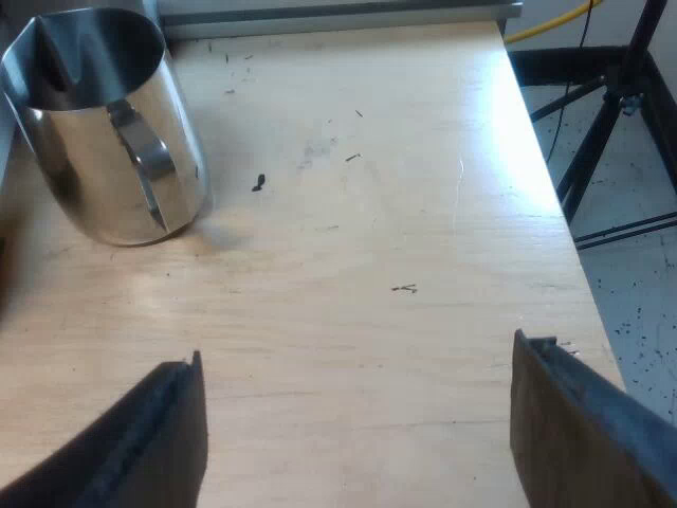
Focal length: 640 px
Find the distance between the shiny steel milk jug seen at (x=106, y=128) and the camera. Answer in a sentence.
Measured from the camera, the shiny steel milk jug seen at (x=106, y=128) is 0.271 metres away.
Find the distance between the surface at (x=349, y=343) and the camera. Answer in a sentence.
Measured from the camera, the surface at (x=349, y=343) is 0.303 metres away.
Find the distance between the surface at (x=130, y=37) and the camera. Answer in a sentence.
Measured from the camera, the surface at (x=130, y=37) is 0.309 metres away.
